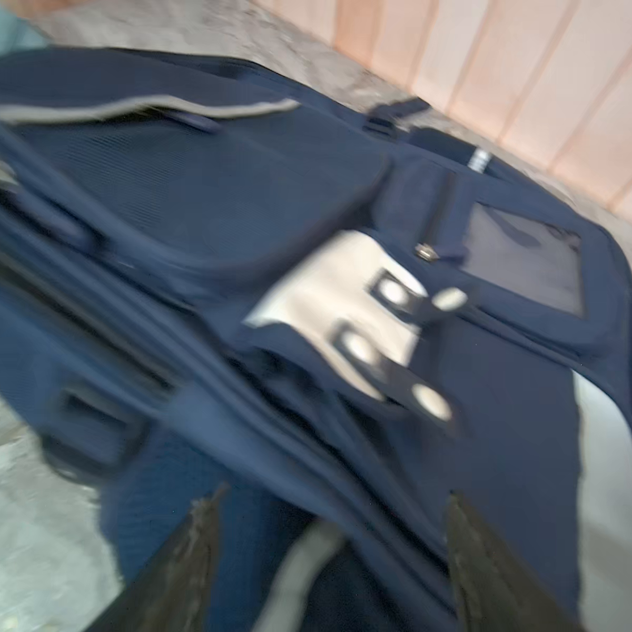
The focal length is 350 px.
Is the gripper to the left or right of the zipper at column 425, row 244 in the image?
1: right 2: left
2
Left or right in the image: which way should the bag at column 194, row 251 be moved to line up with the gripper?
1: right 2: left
1
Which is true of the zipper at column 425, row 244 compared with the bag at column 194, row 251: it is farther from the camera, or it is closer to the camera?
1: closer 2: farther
2
